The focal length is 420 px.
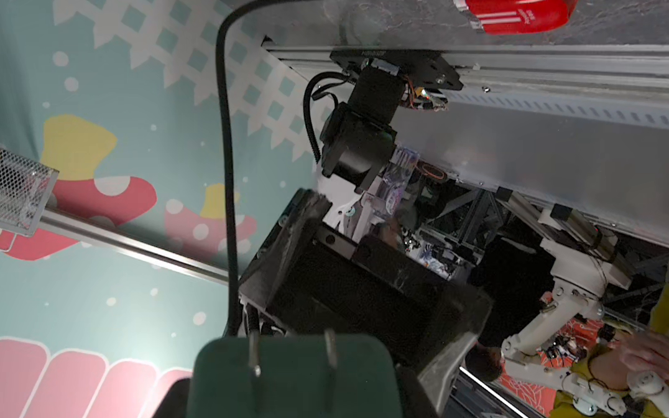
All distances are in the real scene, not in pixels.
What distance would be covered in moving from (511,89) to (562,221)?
0.442 meters

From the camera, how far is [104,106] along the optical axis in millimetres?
637

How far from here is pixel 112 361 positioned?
779mm

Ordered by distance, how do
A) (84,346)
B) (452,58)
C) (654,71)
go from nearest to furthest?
1. (654,71)
2. (452,58)
3. (84,346)

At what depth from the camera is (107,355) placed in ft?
2.525

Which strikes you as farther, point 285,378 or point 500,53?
point 500,53

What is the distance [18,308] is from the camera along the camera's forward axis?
0.653m

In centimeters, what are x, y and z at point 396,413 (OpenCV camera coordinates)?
(1.1, 3.4, 8.1)

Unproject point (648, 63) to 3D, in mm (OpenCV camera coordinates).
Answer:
(226, -100, 324)

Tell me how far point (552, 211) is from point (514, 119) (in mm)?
368

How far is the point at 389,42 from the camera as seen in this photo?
48.8 centimetres

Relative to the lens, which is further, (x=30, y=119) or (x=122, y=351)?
(x=122, y=351)

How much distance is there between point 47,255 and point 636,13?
79.1cm

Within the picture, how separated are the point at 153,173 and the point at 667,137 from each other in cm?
69.8

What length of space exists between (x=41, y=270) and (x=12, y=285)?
0.151ft

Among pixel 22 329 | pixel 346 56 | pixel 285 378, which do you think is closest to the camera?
pixel 285 378

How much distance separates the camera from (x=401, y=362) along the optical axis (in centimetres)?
21.5

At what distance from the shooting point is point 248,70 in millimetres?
767

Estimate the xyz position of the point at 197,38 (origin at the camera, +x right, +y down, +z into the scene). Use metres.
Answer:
(-0.243, -0.281, 0.693)

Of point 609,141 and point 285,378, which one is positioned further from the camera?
point 609,141

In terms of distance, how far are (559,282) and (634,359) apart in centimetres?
24.4

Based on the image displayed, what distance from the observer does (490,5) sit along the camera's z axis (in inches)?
10.98

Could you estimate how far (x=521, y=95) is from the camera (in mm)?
462
